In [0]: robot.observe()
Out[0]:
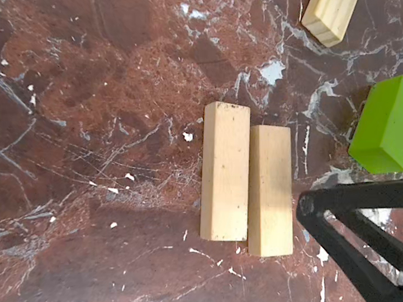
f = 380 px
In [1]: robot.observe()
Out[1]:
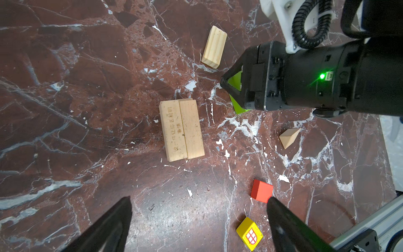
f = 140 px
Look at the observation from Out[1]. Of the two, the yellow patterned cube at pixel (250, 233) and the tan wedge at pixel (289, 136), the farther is the tan wedge.
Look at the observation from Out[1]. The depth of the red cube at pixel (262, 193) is twenty-four centimetres.
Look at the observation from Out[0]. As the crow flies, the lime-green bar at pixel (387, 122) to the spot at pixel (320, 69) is six centimetres.
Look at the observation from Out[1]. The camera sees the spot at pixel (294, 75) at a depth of fourteen centimetres.
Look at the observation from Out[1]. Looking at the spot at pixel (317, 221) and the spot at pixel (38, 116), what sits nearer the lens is the spot at pixel (38, 116).
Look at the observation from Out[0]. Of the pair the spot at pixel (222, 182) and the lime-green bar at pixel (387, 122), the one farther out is the lime-green bar at pixel (387, 122).
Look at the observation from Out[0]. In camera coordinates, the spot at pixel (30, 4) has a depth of nineteen centimetres.
